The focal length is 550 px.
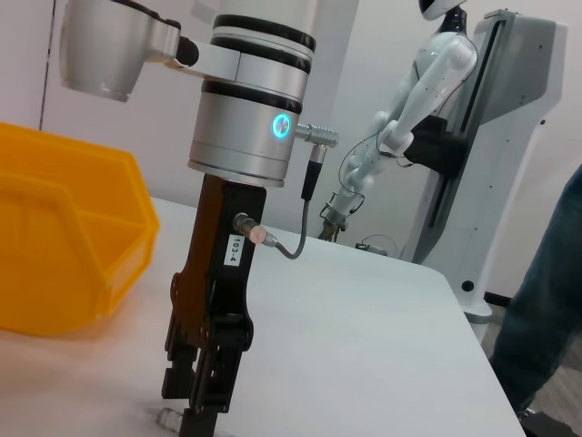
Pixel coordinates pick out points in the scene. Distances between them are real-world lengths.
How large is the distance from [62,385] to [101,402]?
3.0 centimetres

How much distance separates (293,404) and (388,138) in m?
1.537

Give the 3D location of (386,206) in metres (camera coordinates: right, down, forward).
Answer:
(0.434, -0.063, 2.379)

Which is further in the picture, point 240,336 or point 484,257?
point 484,257

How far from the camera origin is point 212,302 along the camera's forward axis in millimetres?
294

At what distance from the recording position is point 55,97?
31.02 inches

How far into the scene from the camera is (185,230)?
26.92 inches

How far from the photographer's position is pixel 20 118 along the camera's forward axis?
29.56 inches

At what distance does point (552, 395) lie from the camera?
209.7 centimetres

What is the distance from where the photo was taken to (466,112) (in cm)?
194.1

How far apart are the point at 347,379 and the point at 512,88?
167.5cm

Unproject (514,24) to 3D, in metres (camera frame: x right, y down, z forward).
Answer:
(0.740, -0.635, 1.805)

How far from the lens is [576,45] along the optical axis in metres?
2.388

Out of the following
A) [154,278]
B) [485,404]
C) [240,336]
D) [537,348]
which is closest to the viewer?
[240,336]

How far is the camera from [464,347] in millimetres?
554

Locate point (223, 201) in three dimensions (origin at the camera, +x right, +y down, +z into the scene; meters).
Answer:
(-0.031, -0.010, 0.280)

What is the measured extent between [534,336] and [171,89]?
1.119 m

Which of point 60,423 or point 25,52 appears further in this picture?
point 25,52

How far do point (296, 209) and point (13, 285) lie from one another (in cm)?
49.1

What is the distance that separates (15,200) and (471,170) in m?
1.780

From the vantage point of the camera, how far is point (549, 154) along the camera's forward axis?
254.8cm

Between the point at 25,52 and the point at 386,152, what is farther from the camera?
the point at 386,152

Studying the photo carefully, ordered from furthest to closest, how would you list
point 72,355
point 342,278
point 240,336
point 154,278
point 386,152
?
point 386,152
point 342,278
point 154,278
point 72,355
point 240,336
